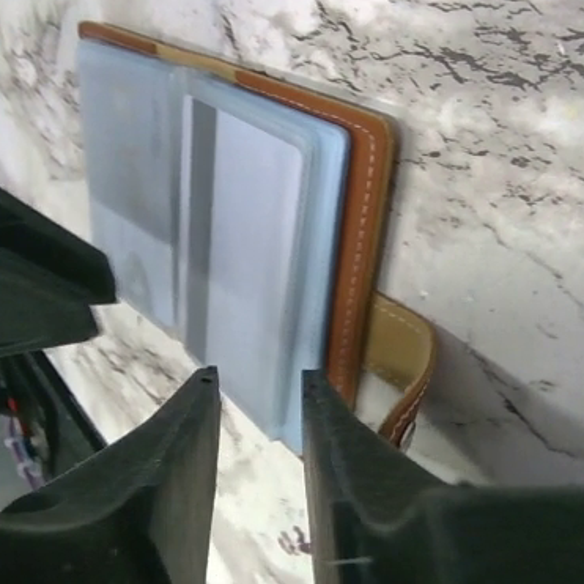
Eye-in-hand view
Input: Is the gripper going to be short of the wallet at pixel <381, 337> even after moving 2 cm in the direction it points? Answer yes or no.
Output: No
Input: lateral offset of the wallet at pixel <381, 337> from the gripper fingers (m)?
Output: Right 0.029 m
